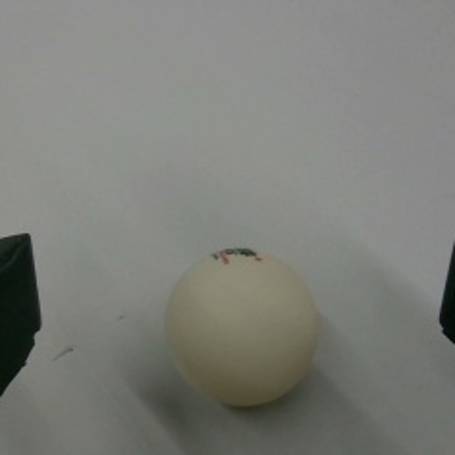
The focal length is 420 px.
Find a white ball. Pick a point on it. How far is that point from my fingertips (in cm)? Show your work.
Where the fingertips would meet: pixel (236, 247), depth: about 11.2 cm
White ball: pixel (241, 322), depth: about 9.2 cm
Ahead = object depth - fingertip depth = 9.2 - 11.2 = -2.0 cm
Right of the fingertips: about 0.0 cm
Down from the fingertips: about 1.5 cm
Distance = sqrt(ahead^2 + right^2 + down^2) = sqrt((-2.0)^2 + 0.0^2 + 1.5^2) = 2.5 cm
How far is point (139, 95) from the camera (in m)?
0.179
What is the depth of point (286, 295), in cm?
9.5
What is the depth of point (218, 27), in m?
0.207
